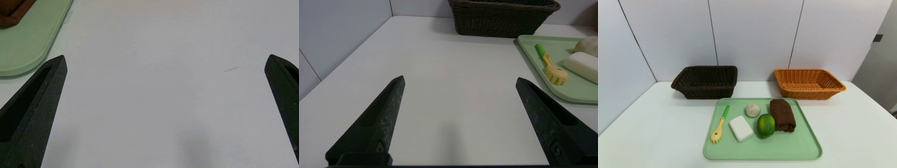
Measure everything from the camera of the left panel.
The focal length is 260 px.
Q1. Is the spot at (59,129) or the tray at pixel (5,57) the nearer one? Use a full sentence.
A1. Out of the spot at (59,129) and the tray at pixel (5,57), closest to the camera is the spot at (59,129).

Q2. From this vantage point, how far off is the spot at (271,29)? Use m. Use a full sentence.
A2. The spot at (271,29) appears at a camera distance of 0.322 m.

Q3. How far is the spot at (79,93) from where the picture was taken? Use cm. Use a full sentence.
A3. From where the picture was taken, the spot at (79,93) is about 24.2 cm away.

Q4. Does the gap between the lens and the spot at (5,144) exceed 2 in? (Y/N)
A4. Y.

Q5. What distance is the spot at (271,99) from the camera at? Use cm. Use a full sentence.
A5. The spot at (271,99) has a depth from the camera of 23.9 cm.

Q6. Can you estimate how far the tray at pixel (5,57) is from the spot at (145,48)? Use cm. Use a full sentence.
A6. The spot at (145,48) and the tray at pixel (5,57) are 15.4 cm apart.

